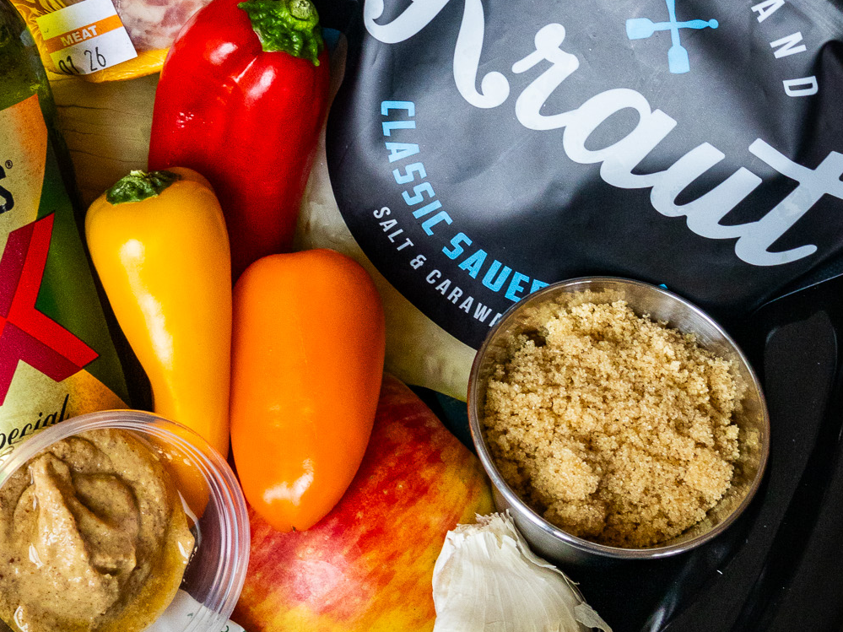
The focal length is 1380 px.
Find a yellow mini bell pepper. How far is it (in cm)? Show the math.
Pixel: (171, 290)
Edge pixels: (140, 173), (219, 452)
Apparent size = sqrt((219 - 140)^2 + (452 - 173)^2) = 290 px
True size: about 6.3 cm
Depth = focal length * true size / apparent size = 1380 * 6.3 / 290 = 30.0 cm
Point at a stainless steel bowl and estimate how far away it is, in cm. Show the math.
Pixel: (671, 320)
Edge pixels: (494, 326), (747, 503)
Apparent size = sqrt((747 - 494)^2 + (503 - 326)^2) = 309 px
True size: about 6.5 cm
Depth = focal length * true size / apparent size = 1380 * 6.5 / 309 = 29.0 cm
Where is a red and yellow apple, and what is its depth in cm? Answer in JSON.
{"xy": [368, 574], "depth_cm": 29.3}
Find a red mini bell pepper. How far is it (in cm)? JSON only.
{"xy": [247, 110], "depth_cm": 30.1}
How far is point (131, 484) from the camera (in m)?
0.286
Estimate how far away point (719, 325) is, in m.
0.294
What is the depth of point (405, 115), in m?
0.299
